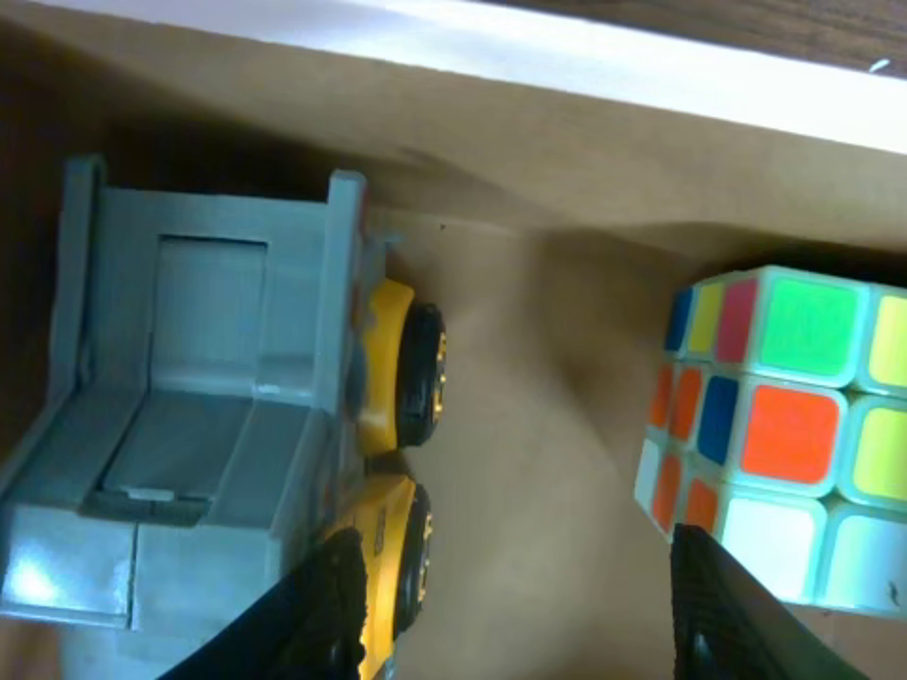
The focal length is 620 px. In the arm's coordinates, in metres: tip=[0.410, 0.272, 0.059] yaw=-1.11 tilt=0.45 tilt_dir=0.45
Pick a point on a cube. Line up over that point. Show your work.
Cube: pixel (898, 431)
Where the gripper would land: (500, 475)
Gap right in the picture ≈ 0.067 m
Gap up in the picture ≈ 0.019 m
Picture right, in the arm's axes = (cos(yaw), sin(yaw)) = (cos(-1.11), sin(-1.11)) = (0.445, -0.896)
Picture up, in the arm's axes = (-sin(yaw), cos(yaw)) = (0.896, 0.445)
Move = gap right × picture right + gap up × picture up = 0.067 × (0.445, -0.896) + 0.019 × (0.896, 0.445) = (0.047, -0.052) m
New position = tip + move = (0.410, 0.272) + (0.047, -0.052) = (0.457, 0.220) m
Distance to move = √(0.047² + (-0.052)²) = 0.070 m
Lined up before the move (within 0.02 m)? 0.070 ≥ 0.02, so no
